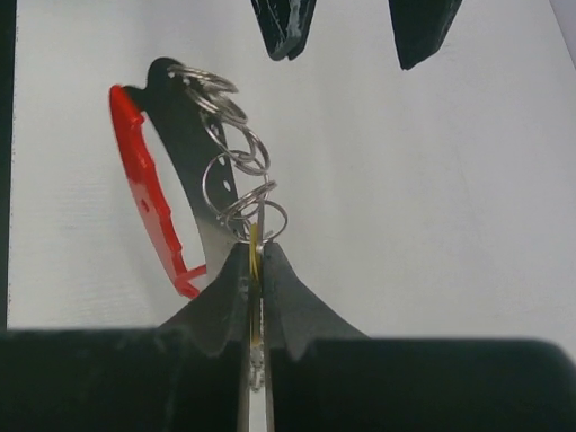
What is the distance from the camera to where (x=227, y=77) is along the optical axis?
0.42 m

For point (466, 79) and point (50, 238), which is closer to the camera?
point (50, 238)

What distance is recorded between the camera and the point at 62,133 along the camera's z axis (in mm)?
348

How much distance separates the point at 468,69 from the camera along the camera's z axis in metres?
0.56

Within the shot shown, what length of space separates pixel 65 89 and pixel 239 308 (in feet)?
1.14

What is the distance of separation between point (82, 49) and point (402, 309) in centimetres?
37.5

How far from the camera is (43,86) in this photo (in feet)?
1.16

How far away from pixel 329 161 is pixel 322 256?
0.10 meters

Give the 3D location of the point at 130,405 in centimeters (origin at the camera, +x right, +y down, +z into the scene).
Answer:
(-1.1, 1.3, 3.1)

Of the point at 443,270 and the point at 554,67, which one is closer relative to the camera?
the point at 443,270

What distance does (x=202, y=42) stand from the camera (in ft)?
1.38

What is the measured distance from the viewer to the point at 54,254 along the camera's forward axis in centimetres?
32.1

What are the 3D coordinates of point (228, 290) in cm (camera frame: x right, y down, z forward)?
(-1.4, 1.7, 10.1)

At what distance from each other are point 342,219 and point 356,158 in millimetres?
70

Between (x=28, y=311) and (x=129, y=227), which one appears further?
(x=129, y=227)

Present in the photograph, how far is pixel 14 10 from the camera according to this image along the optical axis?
362 mm

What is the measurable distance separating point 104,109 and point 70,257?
0.426 ft

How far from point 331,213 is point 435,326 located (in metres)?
0.14

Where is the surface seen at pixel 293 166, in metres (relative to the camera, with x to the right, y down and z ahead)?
(0.005, -0.047, 0.420)

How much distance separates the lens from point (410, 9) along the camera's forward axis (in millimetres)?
140

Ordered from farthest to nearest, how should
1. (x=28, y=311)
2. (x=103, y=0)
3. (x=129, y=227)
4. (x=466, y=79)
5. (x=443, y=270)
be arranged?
(x=466, y=79) > (x=443, y=270) > (x=103, y=0) > (x=129, y=227) > (x=28, y=311)

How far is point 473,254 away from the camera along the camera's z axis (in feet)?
1.54

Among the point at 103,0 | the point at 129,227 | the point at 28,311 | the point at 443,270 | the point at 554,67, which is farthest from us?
the point at 554,67
